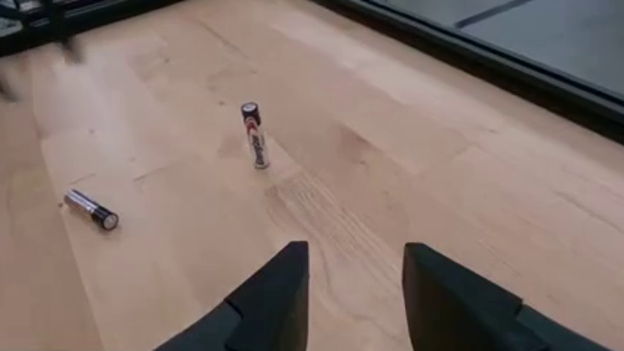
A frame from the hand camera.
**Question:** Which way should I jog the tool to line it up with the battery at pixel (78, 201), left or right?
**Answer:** Left, as far as I can tell.

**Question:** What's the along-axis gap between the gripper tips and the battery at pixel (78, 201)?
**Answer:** Around 6.5 in to go.

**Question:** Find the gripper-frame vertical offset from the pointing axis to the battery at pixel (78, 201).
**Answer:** Move the gripper 2.4 in down.

